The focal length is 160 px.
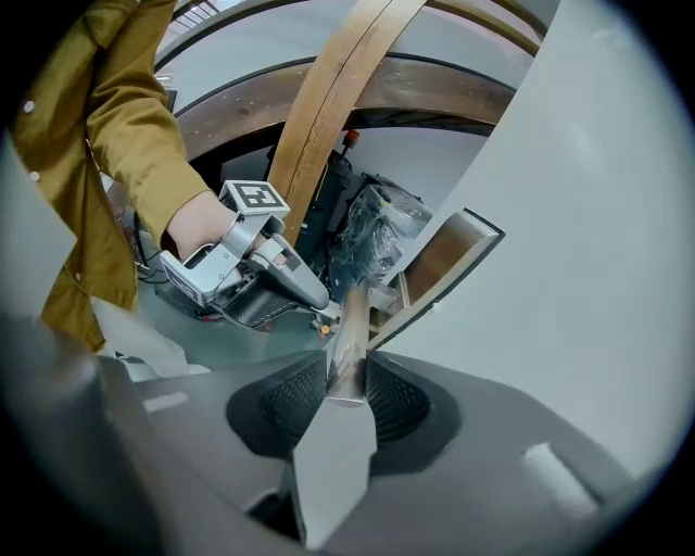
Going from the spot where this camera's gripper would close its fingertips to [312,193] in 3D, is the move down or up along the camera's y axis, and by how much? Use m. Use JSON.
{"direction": "up", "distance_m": 0.321}

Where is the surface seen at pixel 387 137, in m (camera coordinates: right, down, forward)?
(0.417, -1.473, 1.419)

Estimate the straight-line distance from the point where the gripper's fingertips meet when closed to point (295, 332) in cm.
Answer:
119.0

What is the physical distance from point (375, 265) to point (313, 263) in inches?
34.32

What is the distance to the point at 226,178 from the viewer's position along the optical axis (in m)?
1.491

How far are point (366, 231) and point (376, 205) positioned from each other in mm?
157

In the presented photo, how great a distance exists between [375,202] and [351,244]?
0.312m

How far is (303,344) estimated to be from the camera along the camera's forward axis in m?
1.131

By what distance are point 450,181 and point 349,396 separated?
8.162ft

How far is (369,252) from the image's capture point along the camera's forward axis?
3.009ft

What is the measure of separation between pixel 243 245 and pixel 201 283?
0.053 meters

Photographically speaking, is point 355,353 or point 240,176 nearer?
point 355,353

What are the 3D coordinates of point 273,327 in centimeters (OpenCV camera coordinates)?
(-55.7, 39.0, 112.4)

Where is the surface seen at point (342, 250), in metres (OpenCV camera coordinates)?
(-0.038, -0.172, 1.119)

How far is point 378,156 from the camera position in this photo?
5.109 ft

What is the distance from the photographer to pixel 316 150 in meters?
0.404

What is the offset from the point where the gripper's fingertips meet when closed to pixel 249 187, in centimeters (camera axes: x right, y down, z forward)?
(-11.7, -16.3, 6.6)

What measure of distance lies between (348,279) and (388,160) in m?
1.479

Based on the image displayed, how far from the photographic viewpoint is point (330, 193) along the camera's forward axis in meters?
1.151

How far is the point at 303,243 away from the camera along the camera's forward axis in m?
1.345

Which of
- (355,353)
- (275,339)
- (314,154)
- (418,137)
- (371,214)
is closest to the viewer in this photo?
(355,353)

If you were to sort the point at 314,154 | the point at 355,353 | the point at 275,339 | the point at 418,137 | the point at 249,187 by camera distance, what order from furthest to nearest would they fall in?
the point at 418,137
the point at 275,339
the point at 314,154
the point at 249,187
the point at 355,353

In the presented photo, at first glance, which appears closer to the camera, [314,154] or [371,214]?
[314,154]

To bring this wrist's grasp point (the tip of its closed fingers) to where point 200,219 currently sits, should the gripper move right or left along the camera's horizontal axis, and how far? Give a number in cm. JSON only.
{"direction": "left", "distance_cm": 13.9}

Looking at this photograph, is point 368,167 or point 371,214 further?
point 368,167

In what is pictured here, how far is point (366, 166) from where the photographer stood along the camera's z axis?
162.2 centimetres

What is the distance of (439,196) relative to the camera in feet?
6.184
